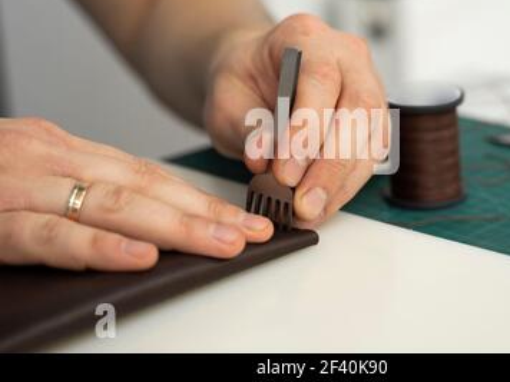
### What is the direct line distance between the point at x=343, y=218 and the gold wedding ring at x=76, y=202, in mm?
159 mm

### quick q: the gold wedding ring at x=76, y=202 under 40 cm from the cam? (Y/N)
N

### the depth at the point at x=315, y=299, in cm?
75.0 cm

